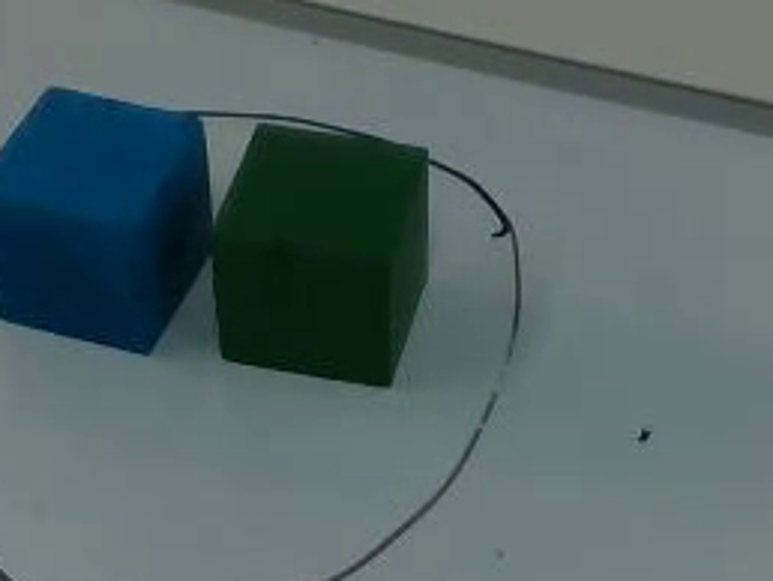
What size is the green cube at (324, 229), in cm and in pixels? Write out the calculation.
Real size: about 6.5 cm
Edges: (303, 371), (339, 137)
Apparent size = sqrt((339 - 303)^2 + (371 - 137)^2) = 237 px
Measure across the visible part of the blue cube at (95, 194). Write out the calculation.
Real size: about 6.6 cm
Edges: (64, 332), (117, 101)
Apparent size = sqrt((117 - 64)^2 + (332 - 101)^2) = 237 px
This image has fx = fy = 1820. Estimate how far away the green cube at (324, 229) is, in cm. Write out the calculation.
Depth = focal length * real size / apparent size = 1820 * 6.5 / 237 = 49.9 cm
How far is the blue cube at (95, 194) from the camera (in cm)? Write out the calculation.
Depth = focal length * real size / apparent size = 1820 * 6.6 / 237 = 50.7 cm
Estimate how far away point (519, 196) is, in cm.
56.3
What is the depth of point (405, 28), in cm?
62.1
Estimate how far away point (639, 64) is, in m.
0.61
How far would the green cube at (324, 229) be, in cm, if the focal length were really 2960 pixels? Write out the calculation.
Depth = focal length * real size / apparent size = 2960 * 6.5 / 237 = 81.2 cm
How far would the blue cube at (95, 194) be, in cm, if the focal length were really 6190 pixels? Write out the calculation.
Depth = focal length * real size / apparent size = 6190 * 6.6 / 237 = 172.4 cm
